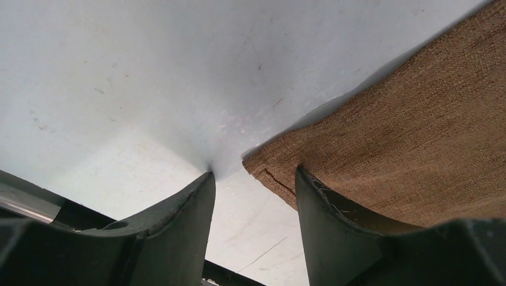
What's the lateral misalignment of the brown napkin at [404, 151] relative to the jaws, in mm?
Centering the tool tip on the brown napkin at [404, 151] calls for a sideways translation of 88 millimetres to the right.

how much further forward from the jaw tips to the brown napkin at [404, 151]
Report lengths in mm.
The remaining forward travel before the fingers are even with the brown napkin at [404, 151] is 7 millimetres.

